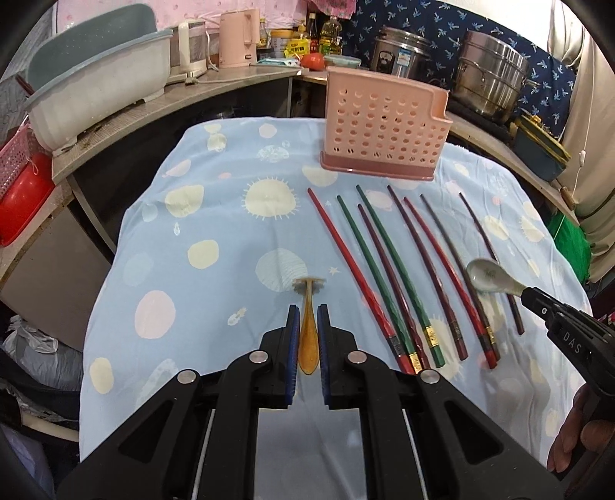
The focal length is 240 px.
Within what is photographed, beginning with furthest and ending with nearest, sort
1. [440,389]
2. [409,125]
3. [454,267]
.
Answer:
[409,125]
[454,267]
[440,389]

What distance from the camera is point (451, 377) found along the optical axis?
0.158m

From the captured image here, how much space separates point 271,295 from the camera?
0.659ft

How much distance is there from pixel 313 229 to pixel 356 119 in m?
0.158

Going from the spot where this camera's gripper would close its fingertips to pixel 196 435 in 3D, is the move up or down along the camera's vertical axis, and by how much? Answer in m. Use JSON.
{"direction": "down", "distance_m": 0.023}

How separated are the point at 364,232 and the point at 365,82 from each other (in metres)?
0.184

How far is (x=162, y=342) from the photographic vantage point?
15.9cm

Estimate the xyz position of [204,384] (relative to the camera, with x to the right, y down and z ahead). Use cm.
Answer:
(-3.7, 4.8, 6.8)

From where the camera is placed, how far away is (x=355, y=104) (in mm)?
254

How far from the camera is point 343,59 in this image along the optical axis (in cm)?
70.1

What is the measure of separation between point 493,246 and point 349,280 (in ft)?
0.741

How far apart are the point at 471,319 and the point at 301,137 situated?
14.32 inches

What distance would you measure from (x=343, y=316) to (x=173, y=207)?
23.0 cm

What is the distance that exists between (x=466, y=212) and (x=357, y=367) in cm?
32.6

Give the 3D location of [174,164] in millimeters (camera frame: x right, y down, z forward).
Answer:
(-210, -134, 311)

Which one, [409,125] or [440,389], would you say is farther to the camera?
[409,125]

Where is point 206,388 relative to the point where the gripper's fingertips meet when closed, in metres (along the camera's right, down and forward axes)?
(-0.035, 0.013, -0.064)

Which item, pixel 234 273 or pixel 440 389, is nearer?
pixel 440 389

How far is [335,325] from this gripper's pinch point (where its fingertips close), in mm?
69

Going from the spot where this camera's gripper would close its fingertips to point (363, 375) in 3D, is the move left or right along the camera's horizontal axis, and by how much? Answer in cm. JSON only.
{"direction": "right", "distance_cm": 1.9}

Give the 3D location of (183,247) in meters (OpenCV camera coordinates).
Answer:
(-0.129, -0.002, 0.223)

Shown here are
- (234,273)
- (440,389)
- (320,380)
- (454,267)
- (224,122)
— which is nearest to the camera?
(440,389)

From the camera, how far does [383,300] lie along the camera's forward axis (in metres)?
0.205

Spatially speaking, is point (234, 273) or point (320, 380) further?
point (234, 273)

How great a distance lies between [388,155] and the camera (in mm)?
307

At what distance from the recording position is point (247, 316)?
18.6 cm

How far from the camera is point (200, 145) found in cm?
33.8
